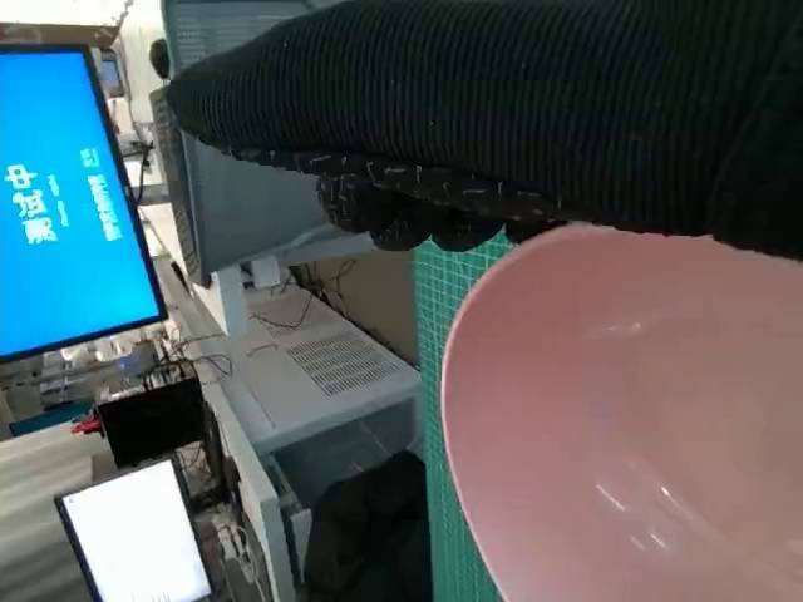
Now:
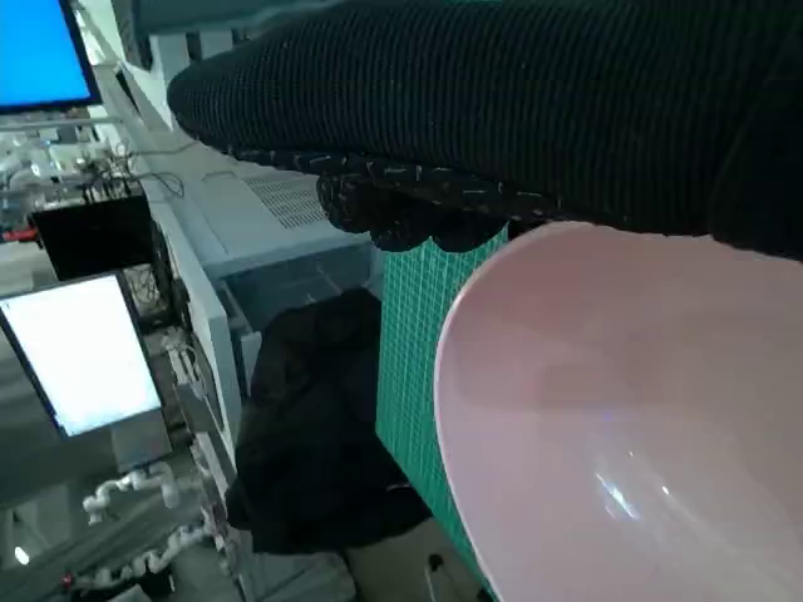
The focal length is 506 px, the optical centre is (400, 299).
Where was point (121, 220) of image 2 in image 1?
[176, 404]
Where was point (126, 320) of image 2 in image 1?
[178, 504]
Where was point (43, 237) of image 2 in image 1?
[106, 427]
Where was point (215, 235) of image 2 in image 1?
[262, 410]
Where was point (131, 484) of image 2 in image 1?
out of view
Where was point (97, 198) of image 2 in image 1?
[155, 385]
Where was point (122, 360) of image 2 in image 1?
[174, 546]
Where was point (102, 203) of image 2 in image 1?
[159, 389]
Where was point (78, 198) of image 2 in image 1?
[138, 387]
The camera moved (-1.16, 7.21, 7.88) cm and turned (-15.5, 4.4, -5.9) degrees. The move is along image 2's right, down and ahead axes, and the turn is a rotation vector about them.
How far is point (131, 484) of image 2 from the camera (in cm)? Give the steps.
Match in image 1: out of view, so can't triangulate
Estimated depth ≈ 378.5 cm
